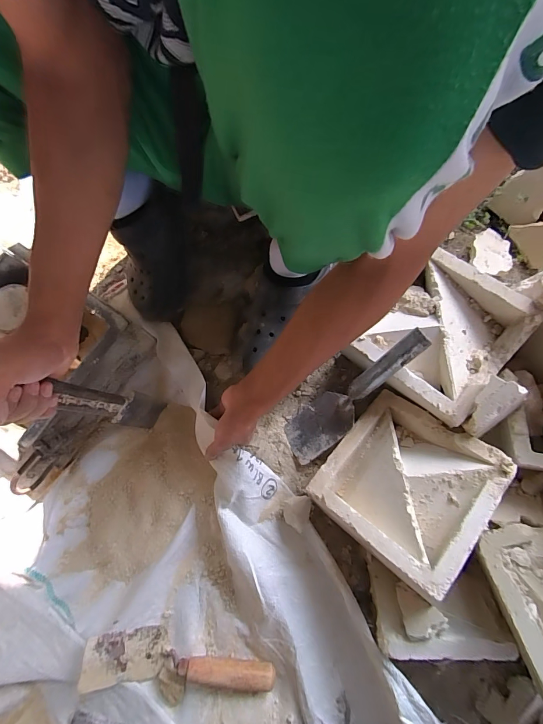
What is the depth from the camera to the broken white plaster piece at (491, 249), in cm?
59.3
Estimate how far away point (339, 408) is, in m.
0.49
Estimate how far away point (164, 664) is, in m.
0.46
